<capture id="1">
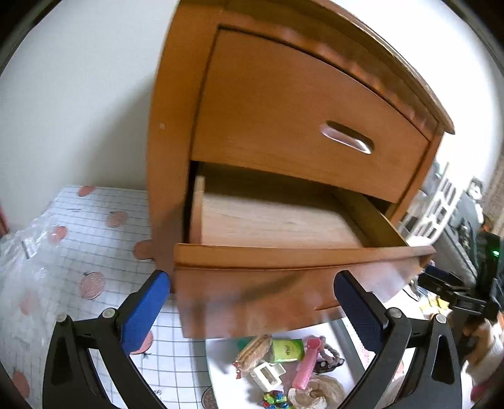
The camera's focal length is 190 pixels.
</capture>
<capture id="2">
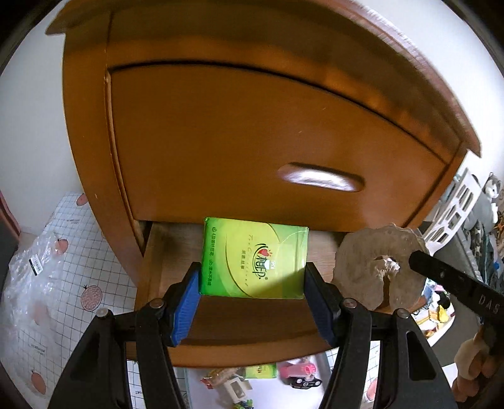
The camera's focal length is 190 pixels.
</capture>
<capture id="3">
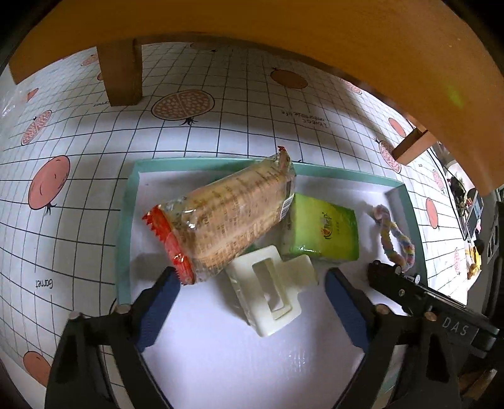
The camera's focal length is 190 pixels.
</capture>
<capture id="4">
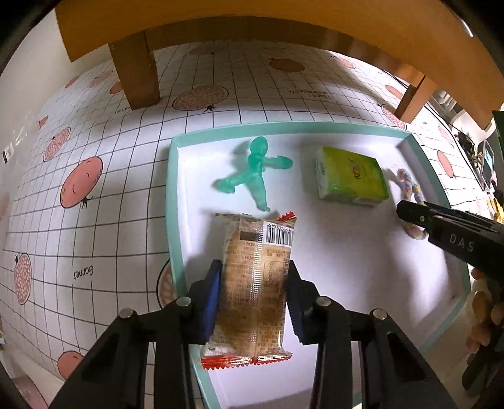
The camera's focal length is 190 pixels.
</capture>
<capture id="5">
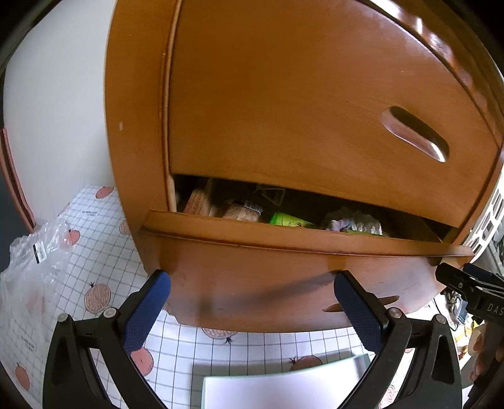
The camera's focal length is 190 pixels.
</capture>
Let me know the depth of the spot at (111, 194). 0.512 metres.
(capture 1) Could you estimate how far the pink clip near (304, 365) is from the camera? 0.260 metres.
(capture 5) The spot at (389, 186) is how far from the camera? 0.135 metres.
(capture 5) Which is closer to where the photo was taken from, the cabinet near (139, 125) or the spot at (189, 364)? The cabinet near (139, 125).
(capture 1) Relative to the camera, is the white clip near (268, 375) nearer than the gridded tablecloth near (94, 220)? Yes.
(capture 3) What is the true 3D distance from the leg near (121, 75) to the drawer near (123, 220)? 0.161 metres.
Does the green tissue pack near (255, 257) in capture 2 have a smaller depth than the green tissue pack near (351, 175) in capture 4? Yes.
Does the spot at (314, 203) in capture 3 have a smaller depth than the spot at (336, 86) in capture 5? No.
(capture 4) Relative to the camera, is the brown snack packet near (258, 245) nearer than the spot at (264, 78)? Yes.
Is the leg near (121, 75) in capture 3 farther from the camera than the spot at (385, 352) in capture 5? Yes.
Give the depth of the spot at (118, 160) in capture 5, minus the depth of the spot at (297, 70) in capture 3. -0.174 metres.
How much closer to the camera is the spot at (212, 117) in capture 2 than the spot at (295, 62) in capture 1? 0.027 metres.
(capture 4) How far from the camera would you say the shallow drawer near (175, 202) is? 0.133 metres.
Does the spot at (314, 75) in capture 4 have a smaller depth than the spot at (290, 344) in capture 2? No.
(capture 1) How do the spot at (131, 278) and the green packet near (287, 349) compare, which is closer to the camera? The green packet near (287, 349).
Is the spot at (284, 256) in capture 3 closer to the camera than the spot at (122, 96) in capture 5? No.
